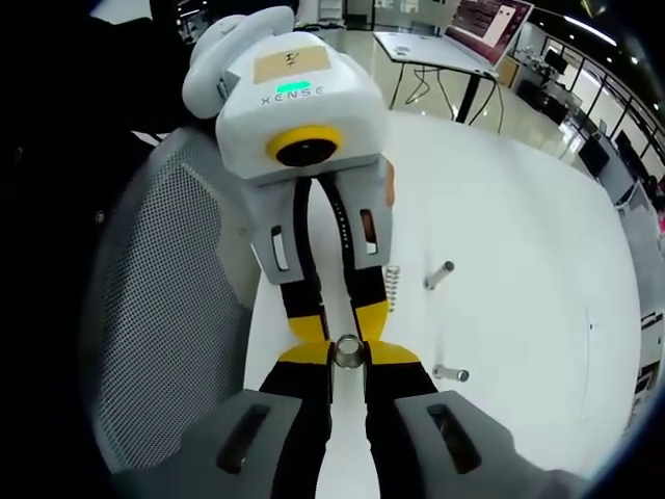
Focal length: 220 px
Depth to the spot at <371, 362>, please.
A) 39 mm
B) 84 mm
B
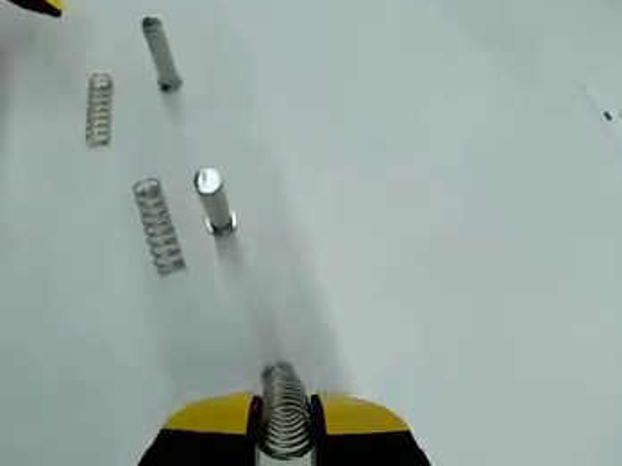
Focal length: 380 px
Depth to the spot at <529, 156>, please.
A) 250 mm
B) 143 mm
A
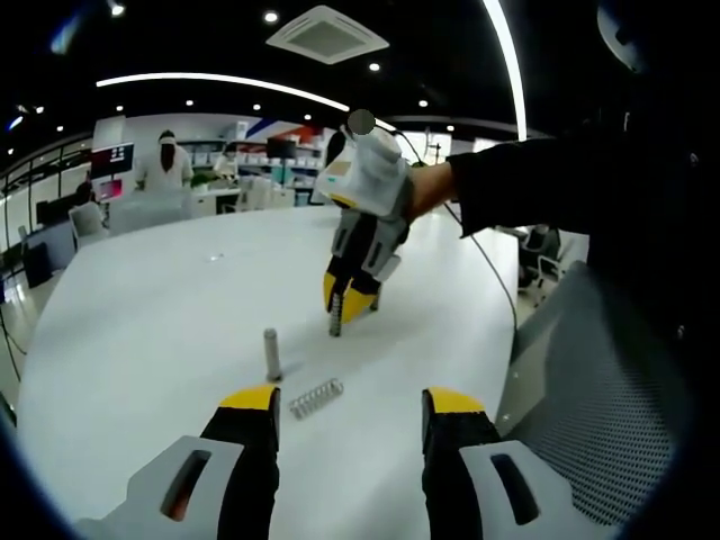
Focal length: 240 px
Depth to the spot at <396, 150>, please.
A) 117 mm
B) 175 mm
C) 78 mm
B
